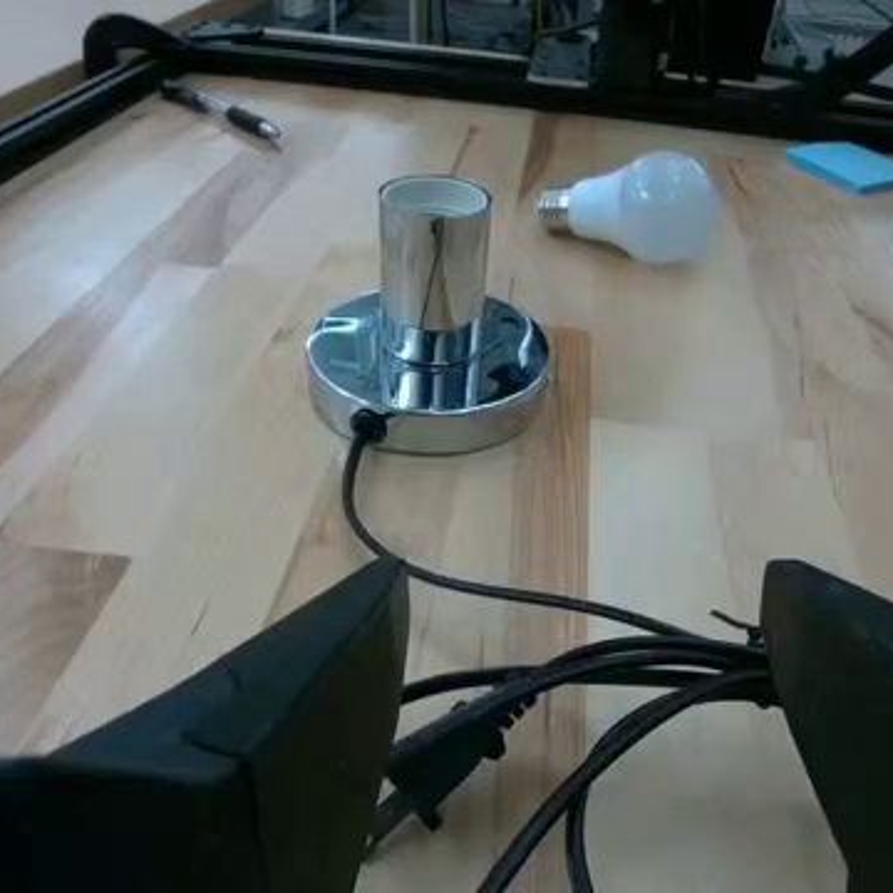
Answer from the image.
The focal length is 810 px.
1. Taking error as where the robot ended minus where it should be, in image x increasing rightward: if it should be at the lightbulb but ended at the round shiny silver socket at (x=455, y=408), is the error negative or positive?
negative
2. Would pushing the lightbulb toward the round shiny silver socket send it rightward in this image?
no
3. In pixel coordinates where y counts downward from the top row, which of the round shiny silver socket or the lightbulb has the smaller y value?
the lightbulb
